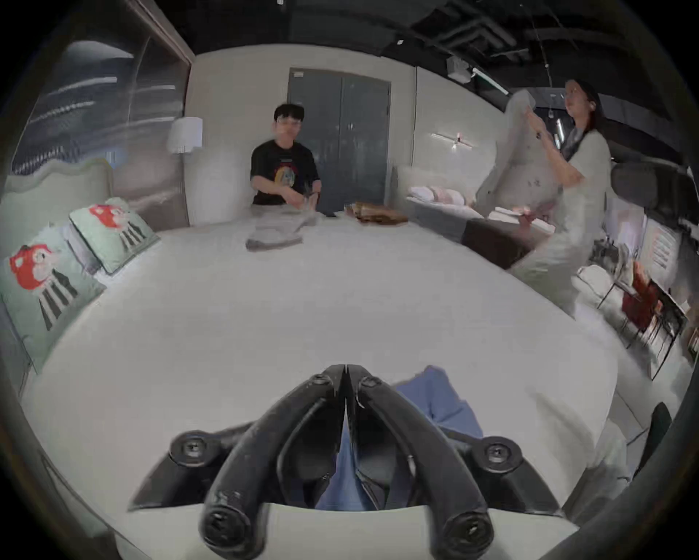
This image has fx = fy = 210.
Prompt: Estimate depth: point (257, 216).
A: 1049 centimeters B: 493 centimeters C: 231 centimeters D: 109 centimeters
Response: D

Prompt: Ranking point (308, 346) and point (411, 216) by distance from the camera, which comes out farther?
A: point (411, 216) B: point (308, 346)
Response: A

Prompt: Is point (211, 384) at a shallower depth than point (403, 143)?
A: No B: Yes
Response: B

